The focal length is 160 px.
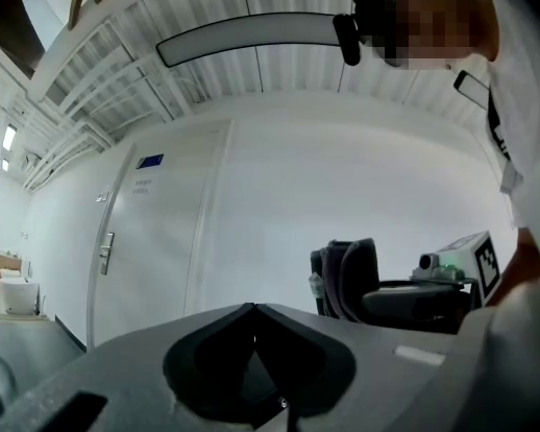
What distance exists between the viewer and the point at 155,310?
688 millimetres

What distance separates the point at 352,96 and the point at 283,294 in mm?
1780

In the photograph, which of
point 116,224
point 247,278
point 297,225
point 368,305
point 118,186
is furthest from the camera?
point 118,186

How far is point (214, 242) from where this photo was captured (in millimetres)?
811

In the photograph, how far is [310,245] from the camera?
0.767 metres

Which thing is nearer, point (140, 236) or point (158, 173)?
point (140, 236)

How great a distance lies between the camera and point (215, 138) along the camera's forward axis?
111.1 centimetres

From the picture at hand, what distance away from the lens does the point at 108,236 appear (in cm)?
87.8

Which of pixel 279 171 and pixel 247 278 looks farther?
pixel 279 171

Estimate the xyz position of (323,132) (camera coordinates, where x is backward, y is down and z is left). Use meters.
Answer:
(-1.061, -0.607, -0.392)

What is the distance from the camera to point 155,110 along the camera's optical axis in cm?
115.9

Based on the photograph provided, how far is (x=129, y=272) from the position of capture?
778 millimetres

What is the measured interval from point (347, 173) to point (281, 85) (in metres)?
1.121

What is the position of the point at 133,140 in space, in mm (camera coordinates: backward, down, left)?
(-1282, -865, 1452)

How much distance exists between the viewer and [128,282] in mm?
757

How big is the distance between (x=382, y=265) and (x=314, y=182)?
0.586m

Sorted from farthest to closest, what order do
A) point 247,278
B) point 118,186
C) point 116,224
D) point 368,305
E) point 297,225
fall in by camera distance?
point 118,186 → point 116,224 → point 297,225 → point 247,278 → point 368,305

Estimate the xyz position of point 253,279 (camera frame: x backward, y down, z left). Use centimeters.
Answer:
(-72.6, 30.8, 7.6)

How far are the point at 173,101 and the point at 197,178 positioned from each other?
991 mm

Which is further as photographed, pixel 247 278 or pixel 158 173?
pixel 158 173

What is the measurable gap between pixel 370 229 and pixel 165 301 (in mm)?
1219

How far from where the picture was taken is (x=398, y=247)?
29.12 inches

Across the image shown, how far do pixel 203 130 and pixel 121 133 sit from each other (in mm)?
1378
